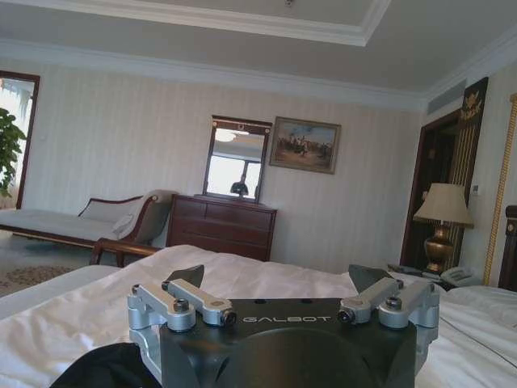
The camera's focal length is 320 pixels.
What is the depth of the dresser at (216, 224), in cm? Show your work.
Physical size ≈ 110.0 cm
Edge pixels: (169, 217), (272, 233)
Size in pixels = √((272 - 169)² + (233 - 217)²) = 104 px
Distance from the camera = focal length × physical size / size in pixels = 320 × 110.0 / 104 = 338.5 cm
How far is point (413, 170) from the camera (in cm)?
365.8
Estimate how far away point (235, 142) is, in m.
3.736
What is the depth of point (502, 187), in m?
2.144
